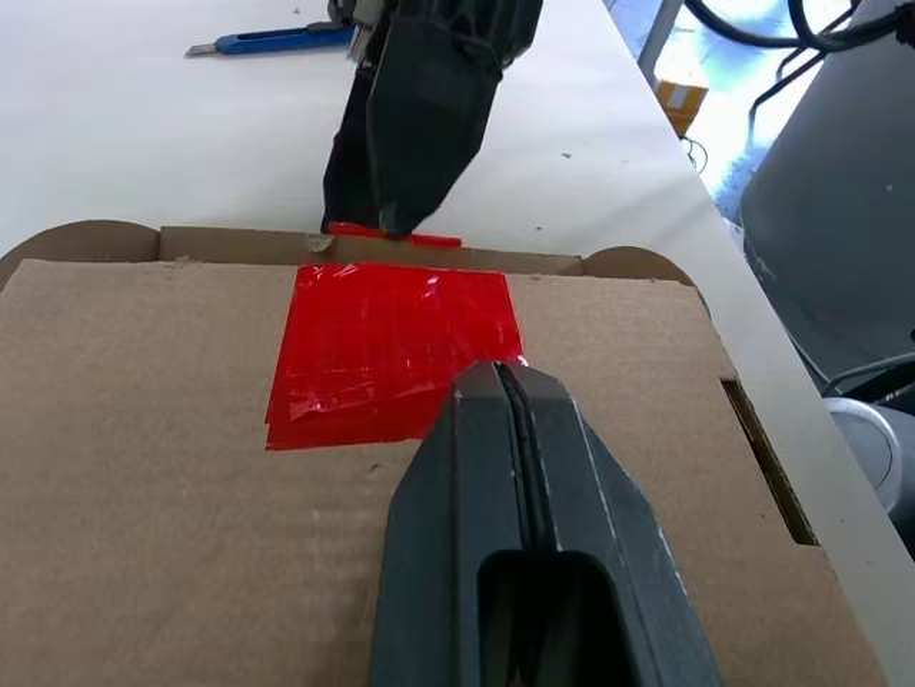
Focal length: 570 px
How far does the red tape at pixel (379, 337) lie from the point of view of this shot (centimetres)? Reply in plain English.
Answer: The z-distance from the camera to the red tape at pixel (379, 337) is 11.4 cm.
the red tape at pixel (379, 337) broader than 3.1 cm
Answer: Yes
